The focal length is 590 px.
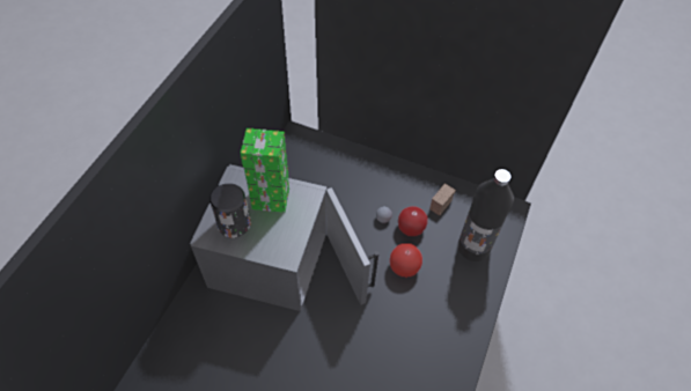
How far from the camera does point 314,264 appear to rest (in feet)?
4.855

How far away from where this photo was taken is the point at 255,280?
4.396 ft

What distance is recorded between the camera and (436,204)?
1.557 meters

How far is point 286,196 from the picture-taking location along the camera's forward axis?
1.326 metres

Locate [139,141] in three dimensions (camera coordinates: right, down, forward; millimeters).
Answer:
(-373, -97, 1073)

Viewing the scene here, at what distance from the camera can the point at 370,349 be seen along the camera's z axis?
136.4 cm

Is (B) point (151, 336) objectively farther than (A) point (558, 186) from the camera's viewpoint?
No

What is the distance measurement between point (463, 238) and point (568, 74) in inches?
20.29

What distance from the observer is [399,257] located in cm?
142.6

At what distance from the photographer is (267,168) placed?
3.949ft

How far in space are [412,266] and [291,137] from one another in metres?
0.567

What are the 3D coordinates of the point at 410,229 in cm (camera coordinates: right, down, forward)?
(16.7, 8.8, 149.7)

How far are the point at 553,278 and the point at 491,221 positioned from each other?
49.85 inches

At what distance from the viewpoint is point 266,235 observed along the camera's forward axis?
129.9 centimetres

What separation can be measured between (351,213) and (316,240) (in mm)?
129

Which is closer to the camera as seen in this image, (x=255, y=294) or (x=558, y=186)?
(x=255, y=294)
